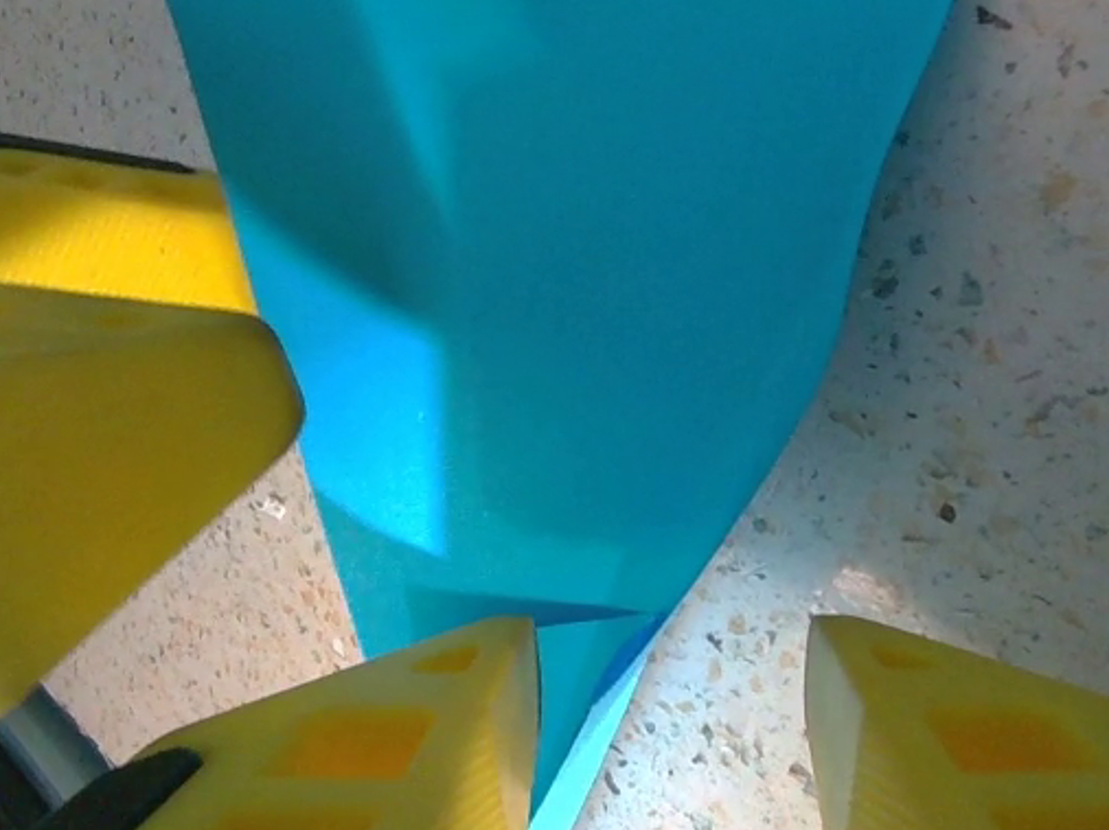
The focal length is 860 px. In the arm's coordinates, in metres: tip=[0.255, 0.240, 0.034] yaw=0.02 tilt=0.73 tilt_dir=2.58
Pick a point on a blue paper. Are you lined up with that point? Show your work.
Blue paper: at (555, 82)
Going straight down, the gripper lands at: (786, 588)
Offset right in the image: about -0.020 m
Offset up in the image: about 0.064 m
Image right, in the arm's axes = (cos(yaw), sin(yaw)) = (cos(0.02), sin(0.02)) = (1.000, 0.020)
Image up, in the arm's axes = (-sin(yaw), cos(yaw)) = (-0.020, 1.000)
Move = offset right * image right + offset up * image up = -0.020 * (1.000, 0.020) + 0.064 * (-0.020, 1.000) = (-0.021, 0.064) m
New position = tip + move = (0.255, 0.240) + (-0.021, 0.064) = (0.234, 0.304) m
Distance to move = sqrt((-0.021)^2 + 0.064^2) = 0.067 m
Lined up (within 0.02 m)? 0.067 >= 0.02, so no
